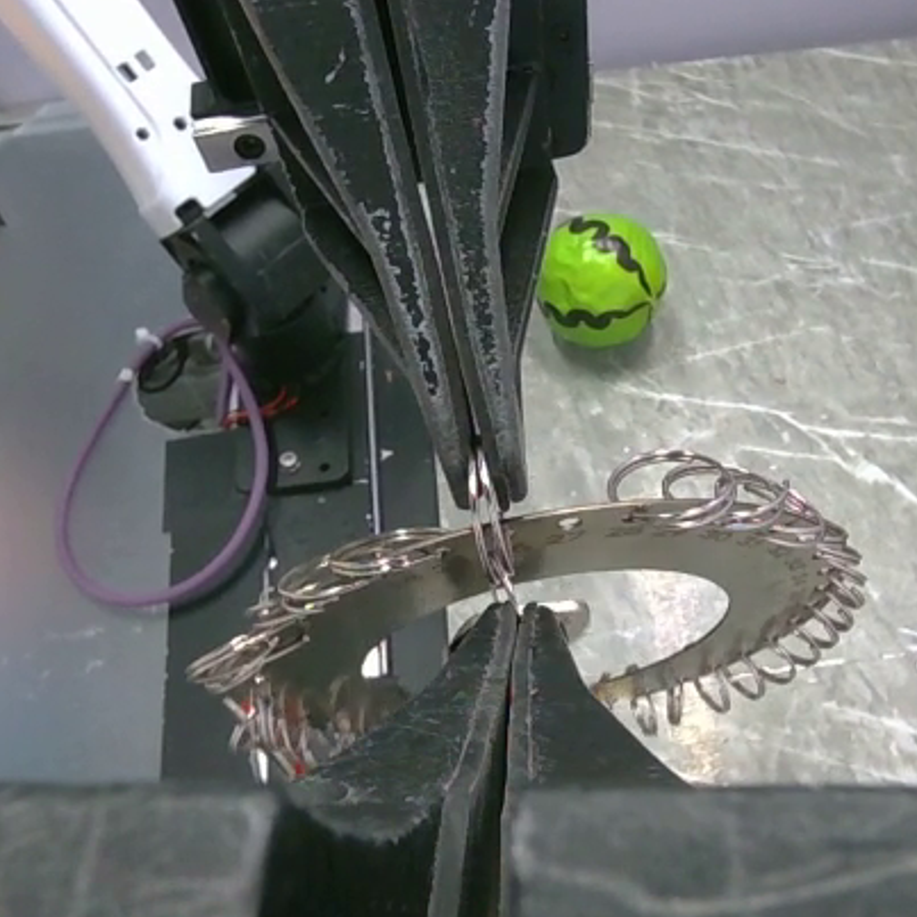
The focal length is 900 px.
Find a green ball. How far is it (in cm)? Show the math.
Location: (606, 278)
Edge pixels: (601, 215), (601, 347)
Span in the image = 347 − 215 = 132 px
Actual span ≈ 7.7 cm
Distance = focal length × actual span ÷ span in the image = 900 × 7.7 ÷ 132 = 52.5 cm
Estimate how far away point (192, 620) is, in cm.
50.5
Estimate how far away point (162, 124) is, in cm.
42.4
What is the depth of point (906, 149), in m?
0.666
